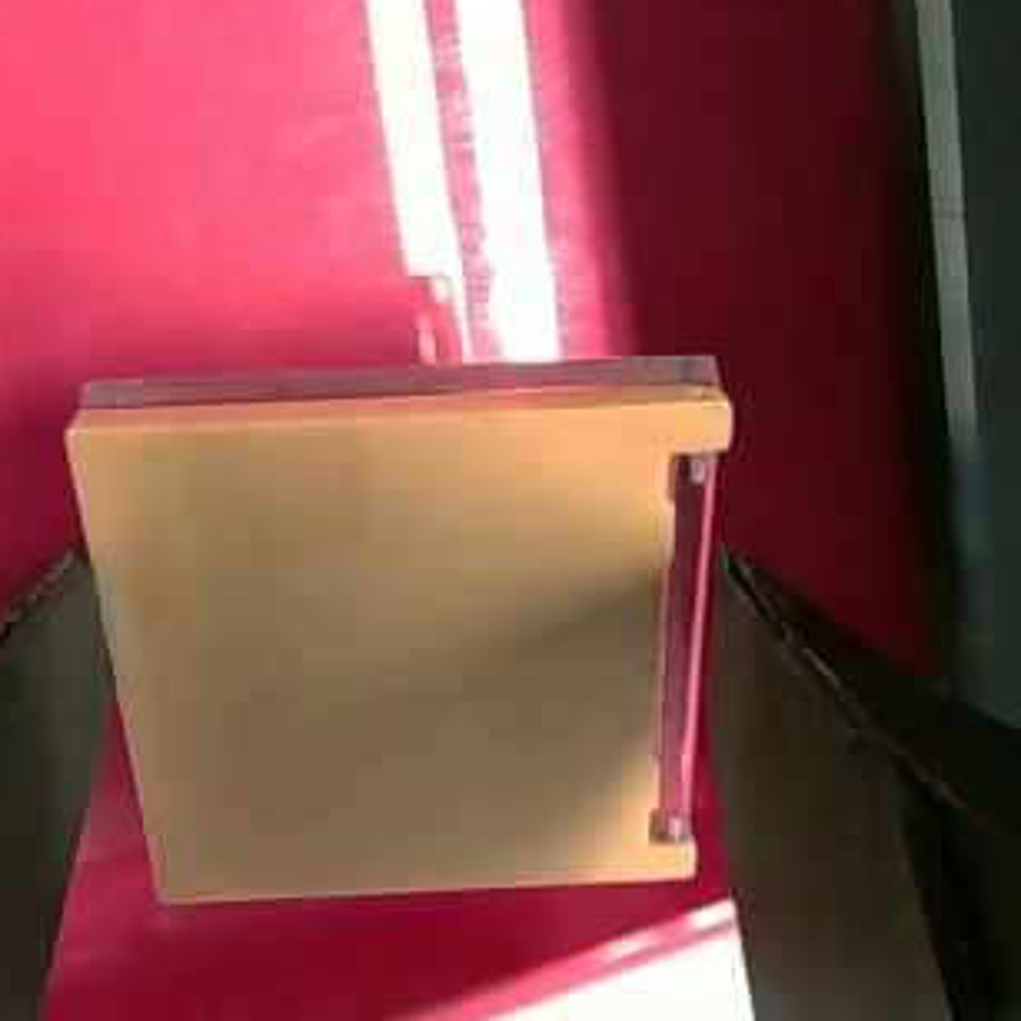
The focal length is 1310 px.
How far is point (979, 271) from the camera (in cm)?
14.5
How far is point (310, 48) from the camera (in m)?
0.16
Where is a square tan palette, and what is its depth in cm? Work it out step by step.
Pixel: (384, 577)
Opposite edges: (109, 644), (664, 618)
Apparent size = √((664 - 109)² + (644 - 618)²) = 556 px
Physical size ≈ 5.8 cm
Distance from the camera = focal length × physical size / apparent size = 1310 × 5.8 / 556 = 13.7 cm
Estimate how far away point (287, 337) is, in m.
0.17
